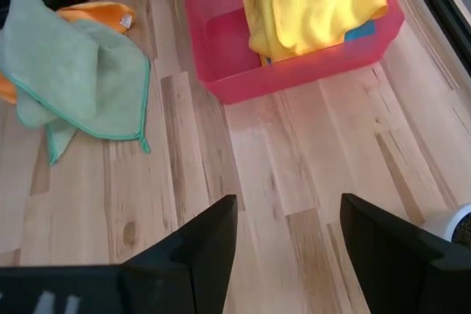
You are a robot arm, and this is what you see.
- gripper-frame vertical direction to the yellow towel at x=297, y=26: up
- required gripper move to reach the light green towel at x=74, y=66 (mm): 277 to the left, 37 up, 313 forward
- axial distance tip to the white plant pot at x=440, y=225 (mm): 131
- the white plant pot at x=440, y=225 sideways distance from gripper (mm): 156 to the right
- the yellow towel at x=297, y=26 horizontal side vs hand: right
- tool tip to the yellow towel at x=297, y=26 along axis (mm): 301
